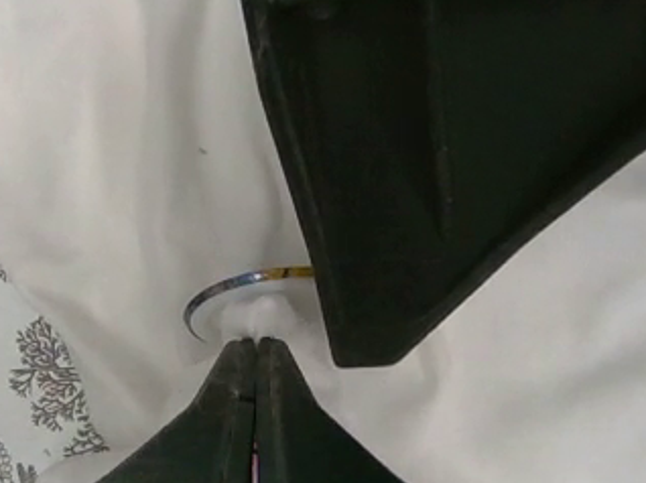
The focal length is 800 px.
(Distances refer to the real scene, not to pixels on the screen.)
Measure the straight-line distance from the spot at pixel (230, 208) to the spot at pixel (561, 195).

10.8 cm

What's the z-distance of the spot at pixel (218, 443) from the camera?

The spot at pixel (218, 443) sits about 9.3 cm away.

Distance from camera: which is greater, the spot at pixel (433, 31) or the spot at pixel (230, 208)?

It's the spot at pixel (230, 208).

